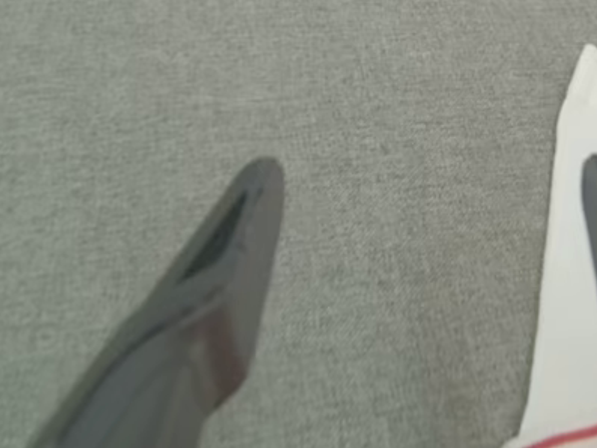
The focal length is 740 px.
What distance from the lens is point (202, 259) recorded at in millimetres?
92

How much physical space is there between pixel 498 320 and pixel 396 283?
0.086 feet

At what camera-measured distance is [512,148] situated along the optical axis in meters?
0.202

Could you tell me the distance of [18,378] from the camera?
17.3cm

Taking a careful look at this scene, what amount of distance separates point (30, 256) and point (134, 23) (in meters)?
0.085

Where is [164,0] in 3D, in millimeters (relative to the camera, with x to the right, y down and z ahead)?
(-43, -72, 241)

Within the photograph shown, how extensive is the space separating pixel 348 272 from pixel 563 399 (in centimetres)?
5.8

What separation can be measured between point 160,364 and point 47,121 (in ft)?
0.495

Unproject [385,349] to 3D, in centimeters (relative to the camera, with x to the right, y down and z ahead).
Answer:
(2.1, 2.9, 17.1)

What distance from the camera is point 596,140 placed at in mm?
199

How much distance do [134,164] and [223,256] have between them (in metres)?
0.118

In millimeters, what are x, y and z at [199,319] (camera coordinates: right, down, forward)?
(-10, 10, 83)

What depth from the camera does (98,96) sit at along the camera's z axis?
8.53 inches

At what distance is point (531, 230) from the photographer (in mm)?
186

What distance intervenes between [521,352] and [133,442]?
118 mm

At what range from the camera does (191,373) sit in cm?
8.3

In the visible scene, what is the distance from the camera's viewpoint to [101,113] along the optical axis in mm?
213

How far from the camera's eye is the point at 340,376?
0.168 metres
